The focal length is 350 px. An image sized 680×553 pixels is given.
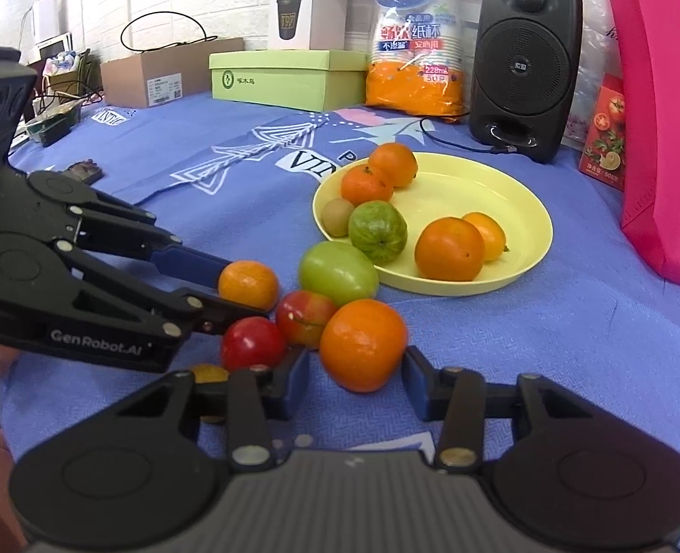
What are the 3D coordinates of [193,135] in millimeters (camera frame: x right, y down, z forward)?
(-194, -184, 409)

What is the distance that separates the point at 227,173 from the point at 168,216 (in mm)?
83

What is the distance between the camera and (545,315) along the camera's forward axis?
0.188 metres

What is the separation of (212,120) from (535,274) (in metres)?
0.462

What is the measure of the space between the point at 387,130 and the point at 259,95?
0.789ft

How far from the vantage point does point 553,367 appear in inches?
6.26

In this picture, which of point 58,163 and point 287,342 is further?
point 58,163

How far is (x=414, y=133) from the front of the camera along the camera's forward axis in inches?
15.07

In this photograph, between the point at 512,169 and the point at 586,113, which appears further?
the point at 586,113

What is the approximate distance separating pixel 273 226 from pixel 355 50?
46.3 cm

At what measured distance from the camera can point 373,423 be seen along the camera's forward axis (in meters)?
0.139

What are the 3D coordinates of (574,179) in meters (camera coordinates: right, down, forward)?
(0.256, -0.106, 0.314)

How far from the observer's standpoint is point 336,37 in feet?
1.634

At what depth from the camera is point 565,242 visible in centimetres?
24.0

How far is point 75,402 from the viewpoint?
134 mm

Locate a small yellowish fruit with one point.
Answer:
(207, 374)

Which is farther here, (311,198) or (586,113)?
(586,113)

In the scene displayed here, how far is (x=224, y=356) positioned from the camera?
14.5 centimetres
